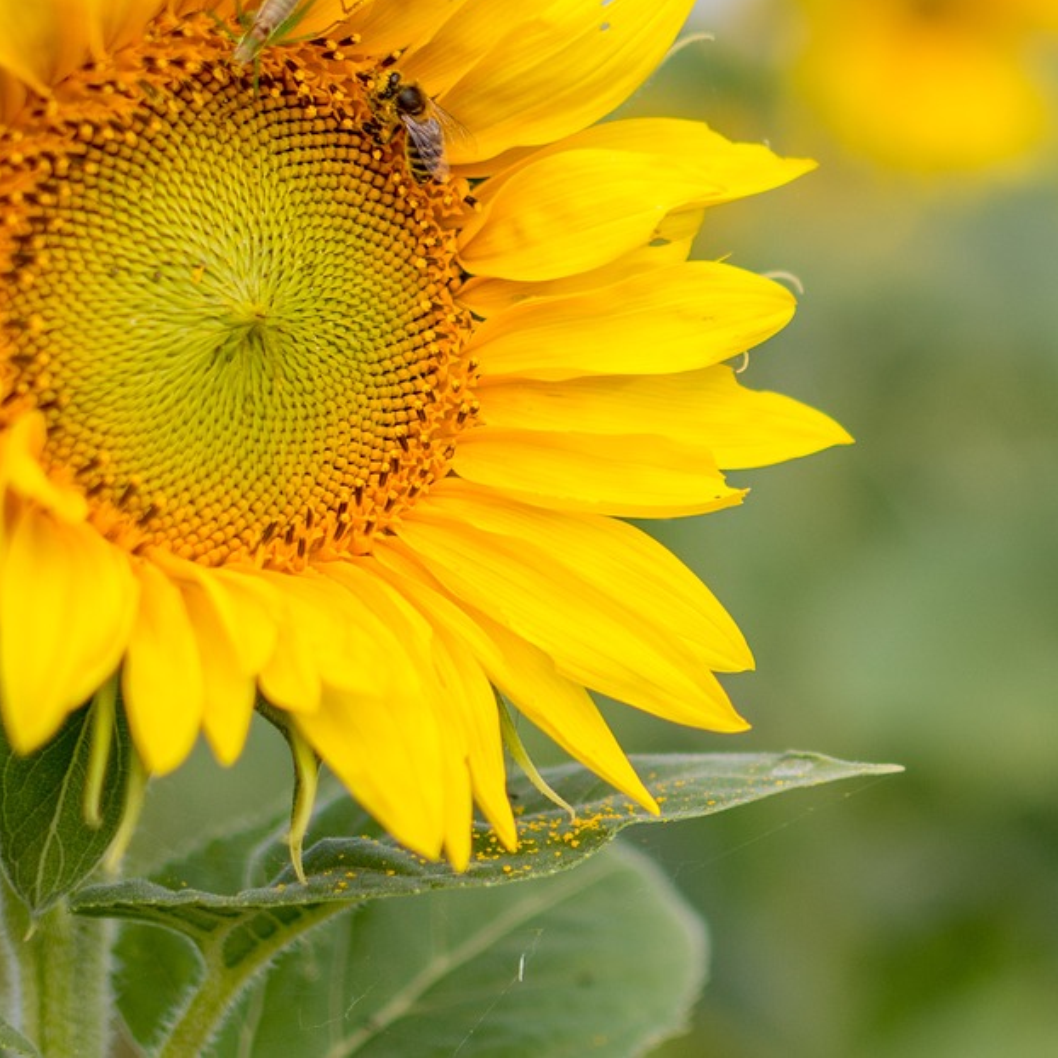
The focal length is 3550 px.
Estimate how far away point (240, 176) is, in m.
0.47
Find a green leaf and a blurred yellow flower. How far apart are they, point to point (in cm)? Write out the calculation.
Green leaf: at (402, 870), depth ≈ 43.0 cm
Blurred yellow flower: at (966, 0), depth ≈ 145.8 cm
Difference across the image ≈ 24.4 cm
Depth difference = 145.8 - 43.0 = 102.8 cm
Total distance = √(difference across the image² + depth difference²) = √(24.4² + 102.8²) = 105.7 cm
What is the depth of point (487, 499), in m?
0.48
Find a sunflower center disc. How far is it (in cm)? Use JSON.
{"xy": [228, 298], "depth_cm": 46.0}
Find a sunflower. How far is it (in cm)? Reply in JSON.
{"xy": [266, 261], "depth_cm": 46.8}
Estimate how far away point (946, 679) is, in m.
1.24
